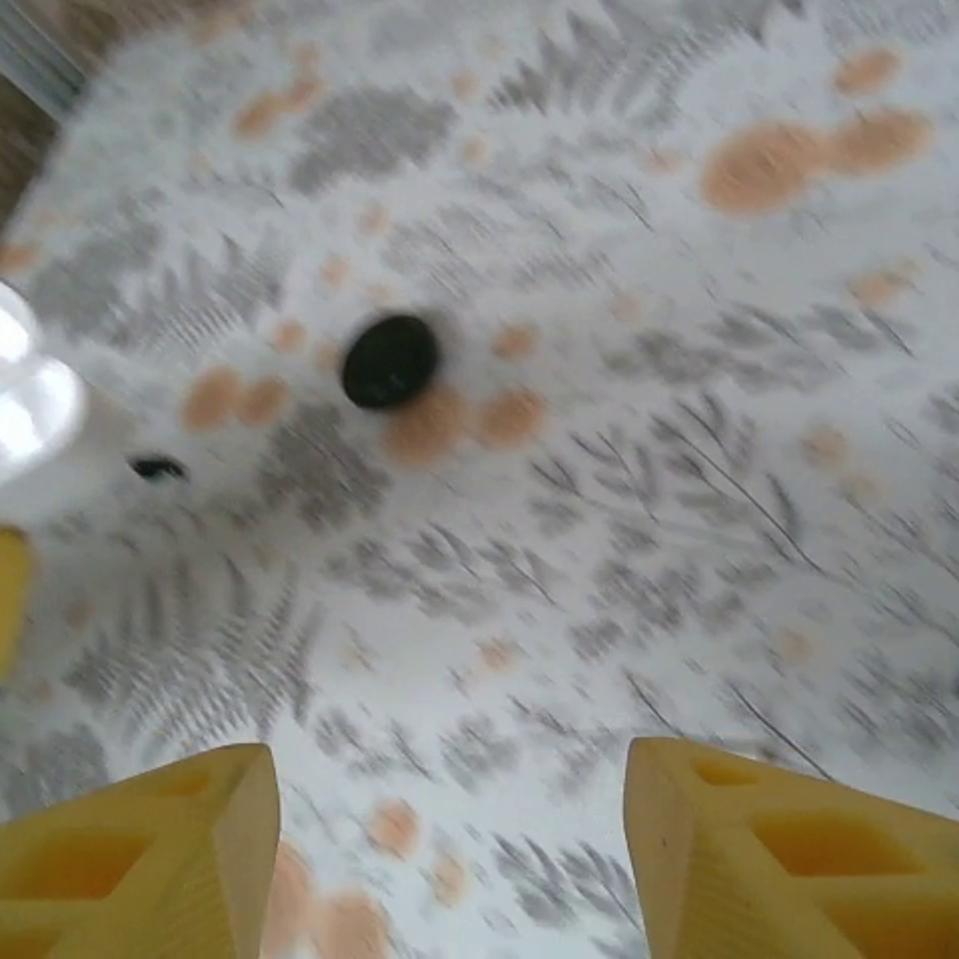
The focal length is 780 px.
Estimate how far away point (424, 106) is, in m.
0.447
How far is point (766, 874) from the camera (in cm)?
6.1
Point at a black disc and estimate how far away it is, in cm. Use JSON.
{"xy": [392, 358], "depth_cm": 34.3}
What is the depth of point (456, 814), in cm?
26.3
